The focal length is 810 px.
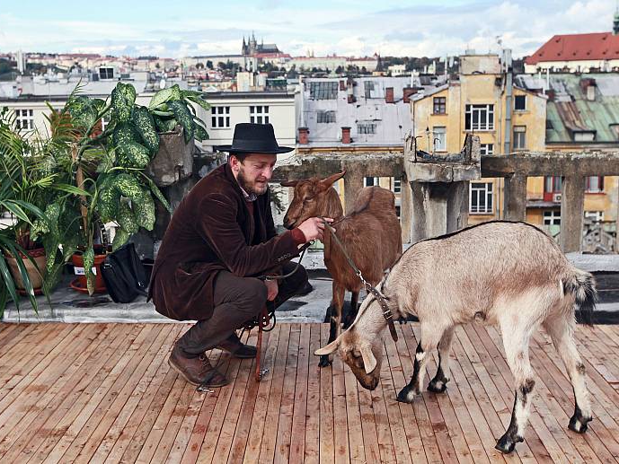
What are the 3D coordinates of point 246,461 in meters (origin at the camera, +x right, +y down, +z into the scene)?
(-0.30, 1.09, 3.81)

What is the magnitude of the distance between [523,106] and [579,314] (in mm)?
44233

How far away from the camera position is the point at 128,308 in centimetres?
604

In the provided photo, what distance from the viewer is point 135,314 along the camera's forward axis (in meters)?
5.97

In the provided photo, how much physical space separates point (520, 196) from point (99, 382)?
374cm

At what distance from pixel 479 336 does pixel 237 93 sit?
44.6m

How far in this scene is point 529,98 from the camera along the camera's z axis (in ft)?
151

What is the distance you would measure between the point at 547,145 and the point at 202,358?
45199 mm

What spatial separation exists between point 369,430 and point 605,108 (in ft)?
167

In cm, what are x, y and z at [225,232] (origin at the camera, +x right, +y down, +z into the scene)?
(-47, 0, 452)

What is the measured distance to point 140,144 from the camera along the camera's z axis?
603cm

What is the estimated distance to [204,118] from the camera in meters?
47.4

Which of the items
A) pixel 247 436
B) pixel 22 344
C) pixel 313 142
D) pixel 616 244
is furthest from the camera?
pixel 313 142

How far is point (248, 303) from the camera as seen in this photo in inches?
180

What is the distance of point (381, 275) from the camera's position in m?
5.16

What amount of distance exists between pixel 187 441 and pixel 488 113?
43982 millimetres

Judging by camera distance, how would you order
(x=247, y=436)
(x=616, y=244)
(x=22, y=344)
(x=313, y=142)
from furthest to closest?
(x=313, y=142)
(x=616, y=244)
(x=22, y=344)
(x=247, y=436)

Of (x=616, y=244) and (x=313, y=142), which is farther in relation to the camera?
(x=313, y=142)

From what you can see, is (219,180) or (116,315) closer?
(219,180)

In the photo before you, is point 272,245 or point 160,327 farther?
point 160,327

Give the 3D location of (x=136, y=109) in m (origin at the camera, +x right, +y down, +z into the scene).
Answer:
(-1.30, -0.92, 6.03)

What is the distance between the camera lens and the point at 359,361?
4.31 meters

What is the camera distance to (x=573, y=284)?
389 cm
